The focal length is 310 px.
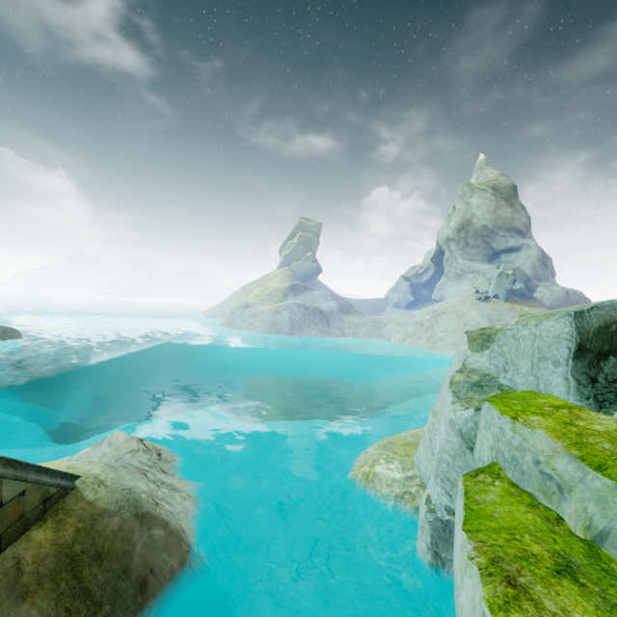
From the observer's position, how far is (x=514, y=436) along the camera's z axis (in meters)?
4.22

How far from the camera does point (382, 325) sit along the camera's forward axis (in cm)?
4578

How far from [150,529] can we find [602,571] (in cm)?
594

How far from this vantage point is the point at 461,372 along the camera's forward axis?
6656 mm

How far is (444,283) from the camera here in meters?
54.2

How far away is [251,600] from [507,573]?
478 centimetres

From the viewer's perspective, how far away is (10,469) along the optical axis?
3.91 m

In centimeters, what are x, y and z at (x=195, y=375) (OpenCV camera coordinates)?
(-1261, 746, 3434)

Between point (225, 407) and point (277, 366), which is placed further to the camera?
point (277, 366)

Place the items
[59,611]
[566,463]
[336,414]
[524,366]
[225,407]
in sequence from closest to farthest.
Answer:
[566,463] < [59,611] < [524,366] < [336,414] < [225,407]

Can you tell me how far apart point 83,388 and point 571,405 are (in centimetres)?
3864

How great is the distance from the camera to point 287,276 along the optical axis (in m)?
68.5

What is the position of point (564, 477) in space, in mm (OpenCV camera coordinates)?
(2888, 1909, 3480)

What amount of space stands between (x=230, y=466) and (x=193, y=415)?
449 centimetres

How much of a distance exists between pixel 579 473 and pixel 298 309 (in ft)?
139

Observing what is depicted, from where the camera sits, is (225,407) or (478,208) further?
(478,208)

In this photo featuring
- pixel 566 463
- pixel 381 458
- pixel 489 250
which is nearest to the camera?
pixel 566 463

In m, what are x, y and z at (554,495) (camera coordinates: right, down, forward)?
(2.82, 2.14, 3.53)

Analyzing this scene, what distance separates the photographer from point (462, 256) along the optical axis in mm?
51031

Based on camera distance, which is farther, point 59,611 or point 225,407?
point 225,407

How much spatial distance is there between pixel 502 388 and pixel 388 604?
4.38 meters

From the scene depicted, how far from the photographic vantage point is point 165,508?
585cm

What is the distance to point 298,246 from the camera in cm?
7444
